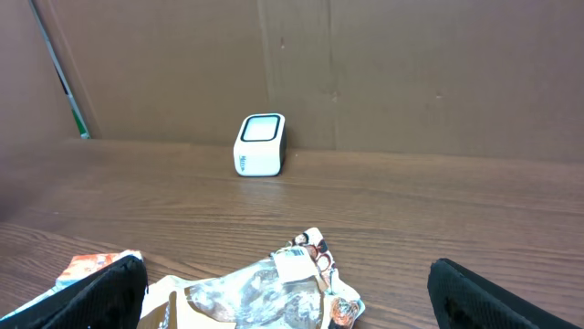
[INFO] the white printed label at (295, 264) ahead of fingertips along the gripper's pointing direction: 0.166 metres
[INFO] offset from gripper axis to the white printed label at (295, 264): right by 0.005 metres, down by 0.153 metres
